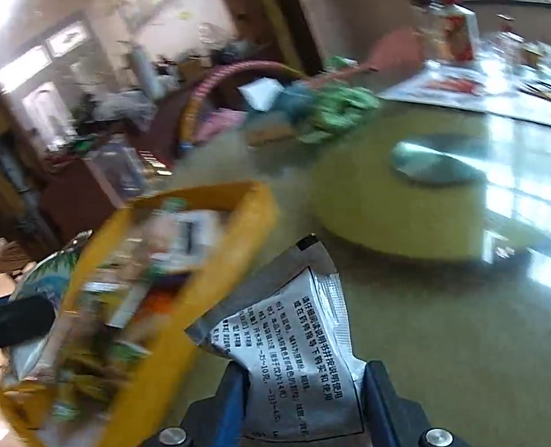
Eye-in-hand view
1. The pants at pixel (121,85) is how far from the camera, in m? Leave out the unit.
pants not found
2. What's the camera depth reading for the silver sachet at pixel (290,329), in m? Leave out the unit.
0.115
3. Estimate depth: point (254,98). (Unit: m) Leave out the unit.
0.529
